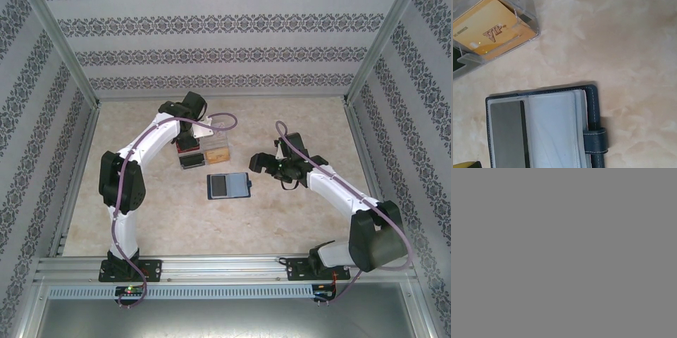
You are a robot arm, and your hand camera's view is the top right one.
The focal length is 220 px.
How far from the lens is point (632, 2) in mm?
185

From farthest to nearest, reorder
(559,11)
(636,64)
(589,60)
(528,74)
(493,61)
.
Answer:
(493,61), (528,74), (559,11), (589,60), (636,64)

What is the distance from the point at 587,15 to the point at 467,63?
16.7cm

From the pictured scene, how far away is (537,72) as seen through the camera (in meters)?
0.246

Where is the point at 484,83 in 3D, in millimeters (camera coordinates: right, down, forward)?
(-106, -1, 297)

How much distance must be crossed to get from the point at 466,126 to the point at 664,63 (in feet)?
0.915

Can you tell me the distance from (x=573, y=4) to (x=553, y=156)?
0.507ft

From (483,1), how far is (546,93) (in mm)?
103

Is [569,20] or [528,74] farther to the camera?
[528,74]

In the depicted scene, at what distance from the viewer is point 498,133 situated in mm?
264

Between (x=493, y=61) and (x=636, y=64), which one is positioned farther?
(x=493, y=61)

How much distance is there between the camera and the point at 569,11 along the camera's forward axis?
0.222 metres

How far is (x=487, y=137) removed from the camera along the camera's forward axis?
0.963ft

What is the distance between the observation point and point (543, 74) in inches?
9.46

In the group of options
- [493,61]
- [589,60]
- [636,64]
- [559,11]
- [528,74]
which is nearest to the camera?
[636,64]

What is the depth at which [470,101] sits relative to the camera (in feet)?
1.032

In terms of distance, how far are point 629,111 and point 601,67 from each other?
0.157 ft

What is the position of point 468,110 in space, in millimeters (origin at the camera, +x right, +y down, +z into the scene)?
(-136, 38, 317)

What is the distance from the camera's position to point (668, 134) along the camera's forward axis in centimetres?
16.6

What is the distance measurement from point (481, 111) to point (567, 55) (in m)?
0.153

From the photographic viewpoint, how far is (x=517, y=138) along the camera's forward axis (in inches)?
9.70

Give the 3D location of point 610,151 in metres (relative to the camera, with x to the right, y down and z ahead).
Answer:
(0.042, 0.063, 0.194)

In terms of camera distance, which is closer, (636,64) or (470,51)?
(636,64)
